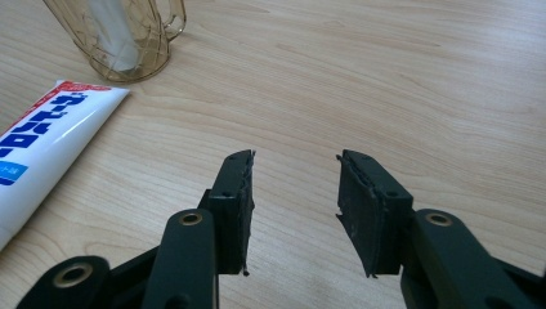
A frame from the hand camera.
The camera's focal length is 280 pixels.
Which has the larger depth value, the point at <264, 256> or the cup at <121, 34>?
A: the cup at <121, 34>
B: the point at <264, 256>
=> A
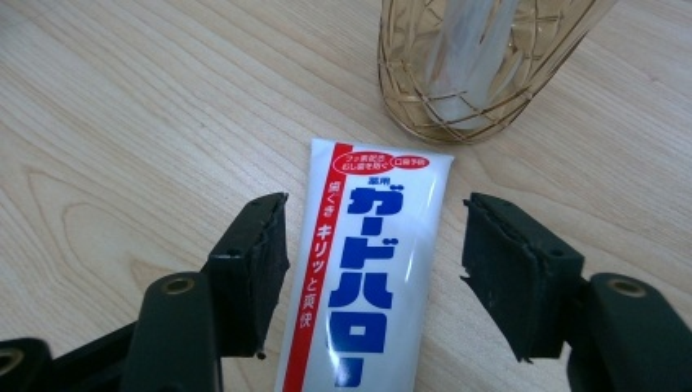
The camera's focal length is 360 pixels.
Which has the larger depth value, the point at <443, 66> or the point at <108, 23>?
A: the point at <108, 23>
B: the point at <443, 66>
=> A
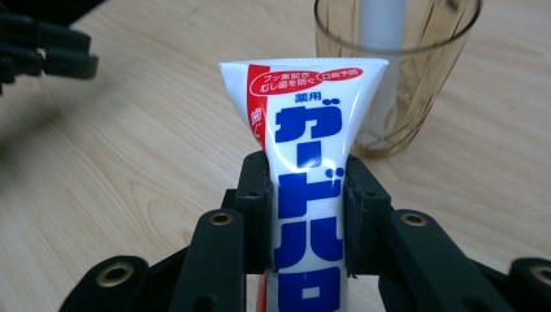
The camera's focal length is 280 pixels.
Which has the larger depth value, the cup at <397, 72> or the point at <468, 209>?
A: the cup at <397, 72>
B: the point at <468, 209>
=> B
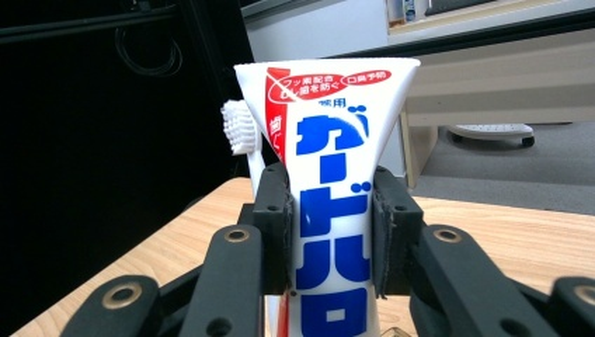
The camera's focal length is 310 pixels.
Which has the larger depth value, the tube at <333, 197> or the point at <517, 176>?
A: the point at <517, 176>
B: the tube at <333, 197>
=> A
